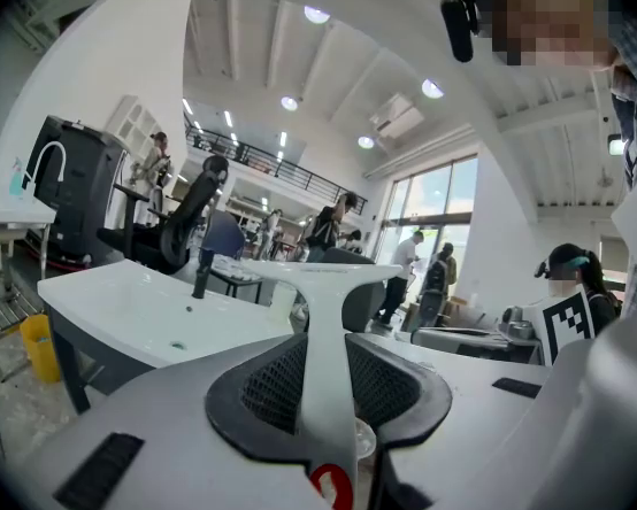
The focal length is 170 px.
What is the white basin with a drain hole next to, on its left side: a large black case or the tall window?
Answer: A large black case
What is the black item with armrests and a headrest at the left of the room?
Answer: It is an office chair.
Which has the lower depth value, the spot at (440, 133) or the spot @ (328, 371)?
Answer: spot @ (328, 371)
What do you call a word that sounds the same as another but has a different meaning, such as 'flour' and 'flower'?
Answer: A homophone
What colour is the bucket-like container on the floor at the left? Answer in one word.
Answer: Yellow
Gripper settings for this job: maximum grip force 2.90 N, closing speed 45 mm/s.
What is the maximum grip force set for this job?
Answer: 2.90 N
